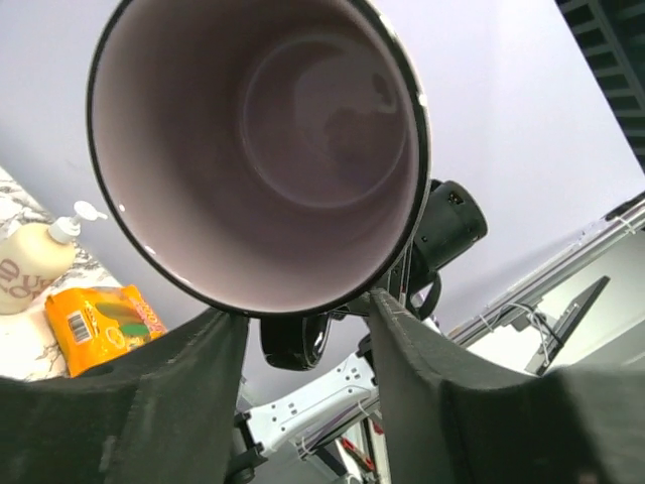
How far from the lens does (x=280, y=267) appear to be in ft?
0.415

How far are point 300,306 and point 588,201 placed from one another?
85.9 cm

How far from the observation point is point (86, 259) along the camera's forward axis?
73.9 cm

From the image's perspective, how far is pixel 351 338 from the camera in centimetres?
86.1

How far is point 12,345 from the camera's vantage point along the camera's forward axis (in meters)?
0.518

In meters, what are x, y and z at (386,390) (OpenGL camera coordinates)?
(0.016, -0.037, -0.101)

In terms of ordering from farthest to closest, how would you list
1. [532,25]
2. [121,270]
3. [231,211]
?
[121,270] → [532,25] → [231,211]

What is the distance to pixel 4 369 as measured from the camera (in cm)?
49.0

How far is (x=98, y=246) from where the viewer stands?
2.628 ft

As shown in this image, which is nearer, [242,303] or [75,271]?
[242,303]

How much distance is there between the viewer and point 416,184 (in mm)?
87

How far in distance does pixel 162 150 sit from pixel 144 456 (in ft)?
0.283

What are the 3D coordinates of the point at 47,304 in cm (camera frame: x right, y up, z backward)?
(-40.5, -8.3, -57.1)

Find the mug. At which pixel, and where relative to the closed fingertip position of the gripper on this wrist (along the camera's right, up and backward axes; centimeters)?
(262, 151), offset (-1.8, 5.5, -0.3)

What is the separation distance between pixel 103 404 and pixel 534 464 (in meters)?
0.050

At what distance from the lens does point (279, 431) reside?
0.558 m

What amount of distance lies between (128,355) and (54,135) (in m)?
0.846

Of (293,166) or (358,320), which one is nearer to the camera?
(293,166)
